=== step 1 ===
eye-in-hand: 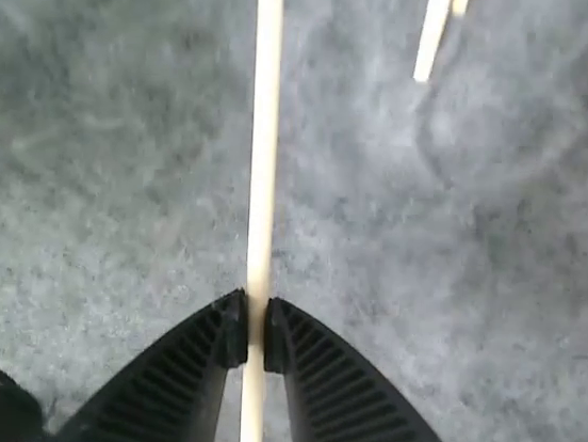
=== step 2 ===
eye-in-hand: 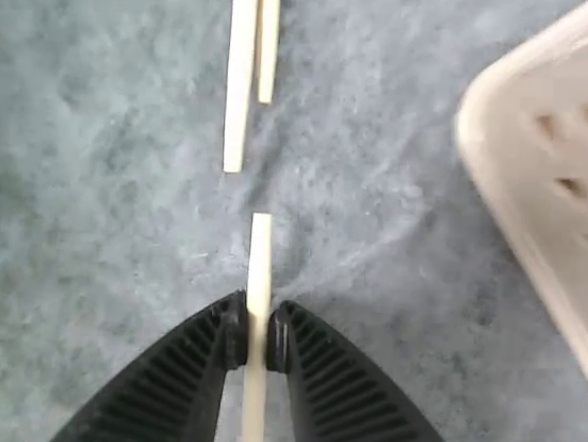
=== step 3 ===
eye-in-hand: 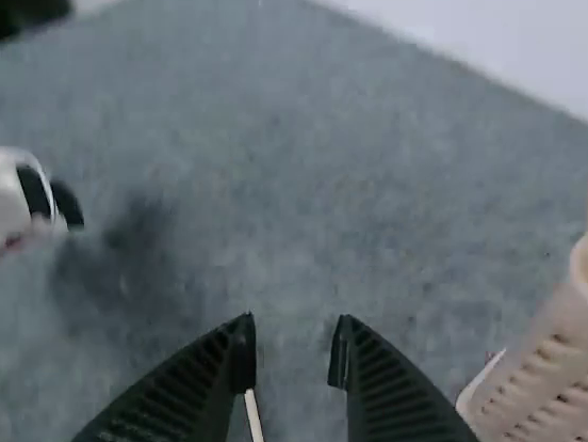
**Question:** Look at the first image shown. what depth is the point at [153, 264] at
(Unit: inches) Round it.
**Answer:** 7 inches

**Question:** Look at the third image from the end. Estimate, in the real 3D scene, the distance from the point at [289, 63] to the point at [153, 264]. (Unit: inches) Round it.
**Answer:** 3 inches

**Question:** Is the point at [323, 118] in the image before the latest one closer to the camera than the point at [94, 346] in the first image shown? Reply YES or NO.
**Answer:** YES

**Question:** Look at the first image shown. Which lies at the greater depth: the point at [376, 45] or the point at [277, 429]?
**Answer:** The point at [277, 429]

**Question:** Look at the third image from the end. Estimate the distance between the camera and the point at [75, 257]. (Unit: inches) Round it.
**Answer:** 7 inches

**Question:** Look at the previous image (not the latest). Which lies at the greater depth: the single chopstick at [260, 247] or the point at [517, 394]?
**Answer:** The point at [517, 394]

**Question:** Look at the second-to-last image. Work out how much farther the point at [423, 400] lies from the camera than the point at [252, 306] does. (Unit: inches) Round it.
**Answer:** 1 inch

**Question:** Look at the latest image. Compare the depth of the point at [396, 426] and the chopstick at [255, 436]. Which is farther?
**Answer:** The chopstick at [255, 436]

